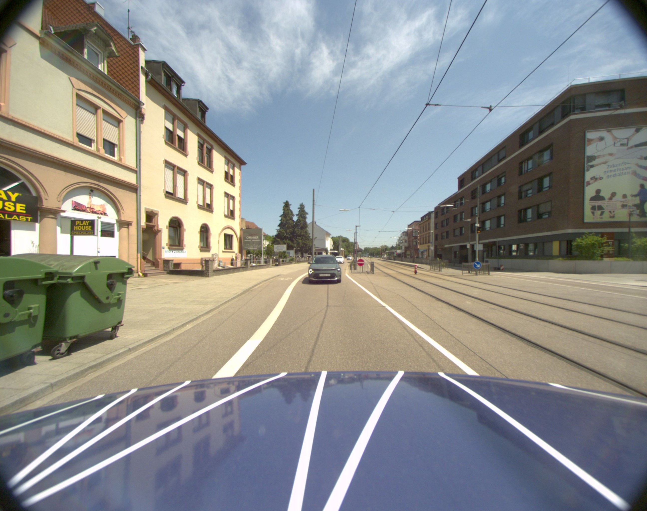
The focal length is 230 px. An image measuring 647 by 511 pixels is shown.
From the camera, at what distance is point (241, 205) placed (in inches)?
951

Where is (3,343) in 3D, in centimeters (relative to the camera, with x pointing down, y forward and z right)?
(100, 264, -373)

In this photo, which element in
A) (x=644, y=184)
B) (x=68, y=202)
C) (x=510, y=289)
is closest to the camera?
(x=68, y=202)

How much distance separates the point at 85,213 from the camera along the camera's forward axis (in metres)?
9.96

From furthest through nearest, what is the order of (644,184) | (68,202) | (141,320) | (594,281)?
1. (644,184)
2. (594,281)
3. (68,202)
4. (141,320)

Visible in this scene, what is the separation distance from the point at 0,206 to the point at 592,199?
3777 cm

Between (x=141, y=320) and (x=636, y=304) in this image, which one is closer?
(x=141, y=320)

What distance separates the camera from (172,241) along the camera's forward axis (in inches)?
611

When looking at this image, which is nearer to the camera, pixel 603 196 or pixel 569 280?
pixel 569 280

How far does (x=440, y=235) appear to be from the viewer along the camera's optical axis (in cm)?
5658

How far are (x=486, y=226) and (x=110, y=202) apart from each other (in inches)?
1717

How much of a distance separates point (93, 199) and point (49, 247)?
281 cm

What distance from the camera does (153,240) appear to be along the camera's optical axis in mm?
13653

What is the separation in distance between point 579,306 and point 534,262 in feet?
70.3

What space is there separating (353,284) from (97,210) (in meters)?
12.7

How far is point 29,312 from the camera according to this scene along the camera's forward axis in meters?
2.89

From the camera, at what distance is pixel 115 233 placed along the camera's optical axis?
11.2m

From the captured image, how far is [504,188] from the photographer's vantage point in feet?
102

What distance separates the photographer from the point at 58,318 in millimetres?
3138

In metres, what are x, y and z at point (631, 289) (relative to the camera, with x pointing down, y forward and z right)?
(1.62, 11.70, 15.82)

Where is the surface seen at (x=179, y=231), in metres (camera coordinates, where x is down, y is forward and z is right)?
(-1.82, 15.55, -9.92)

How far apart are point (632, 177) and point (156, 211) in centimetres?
3804

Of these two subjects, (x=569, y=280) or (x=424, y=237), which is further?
(x=424, y=237)
